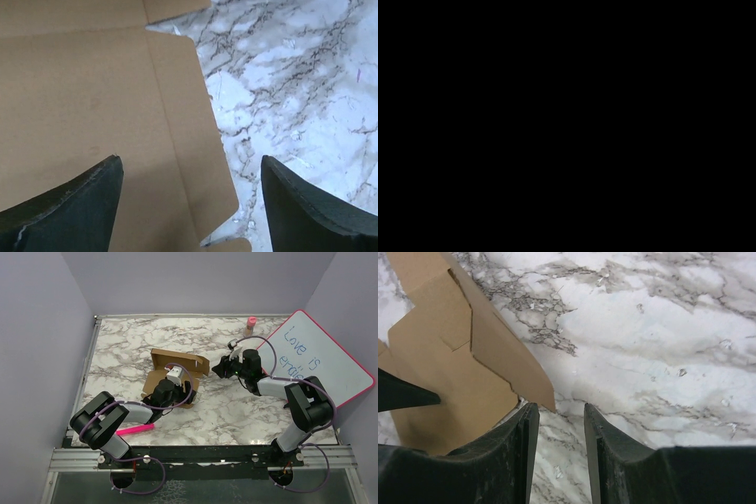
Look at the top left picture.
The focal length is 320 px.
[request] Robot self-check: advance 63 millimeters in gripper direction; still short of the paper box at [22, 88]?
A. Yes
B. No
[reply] B
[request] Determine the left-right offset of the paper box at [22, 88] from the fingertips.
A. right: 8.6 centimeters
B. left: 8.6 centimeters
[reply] B
